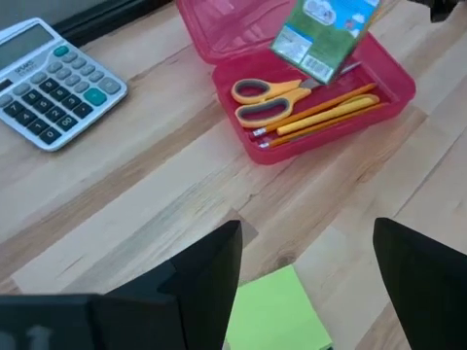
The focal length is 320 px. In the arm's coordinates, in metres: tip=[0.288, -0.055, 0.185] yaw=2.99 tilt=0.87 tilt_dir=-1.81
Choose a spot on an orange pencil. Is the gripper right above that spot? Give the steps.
Orange pencil: at (269, 145)
Where the gripper would land: (268, 307)
Error right in the picture ≈ 0.000 m
Error up in the picture ≈ 0.175 m
Picture right, in the arm's axes = (cos(yaw), sin(yaw)) = (cos(2.99), sin(2.99)) = (-0.989, 0.151)
Picture up, in the arm's axes = (-sin(yaw), cos(yaw)) = (-0.151, -0.989)
Move = error right × picture right + error up × picture up = 0.000 × (-0.989, 0.151) + 0.175 × (-0.151, -0.989) = (-0.026, -0.173) m
Goal = tip + move = (0.288, -0.055) + (-0.026, -0.173) = (0.262, -0.228) m
Distance to move = √((-0.026)² + (-0.173)²) = 0.175 m
Lined up (within 0.02 m)? 0.175 ≥ 0.02, so no
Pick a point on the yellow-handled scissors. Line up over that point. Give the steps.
Yellow-handled scissors: at (279, 95)
Where the gripper would land: (268, 307)
Error right in the picture ≈ 0.012 m
Error up in the picture ≈ 0.248 m
Picture right, in the arm's axes = (cos(yaw), sin(yaw)) = (cos(2.99), sin(2.99)) = (-0.989, 0.151)
Picture up, in the arm's axes = (-sin(yaw), cos(yaw)) = (-0.151, -0.989)
Move = error right × picture right + error up × picture up = 0.012 × (-0.989, 0.151) + 0.248 × (-0.151, -0.989) = (-0.049, -0.243) m
Goal = tip + move = (0.288, -0.055) + (-0.049, -0.243) = (0.239, -0.298) m
Distance to move = √((-0.049)² + (-0.243)²) = 0.248 m
Lined up before moving (within 0.02 m)? 0.248 ≥ 0.02, so no
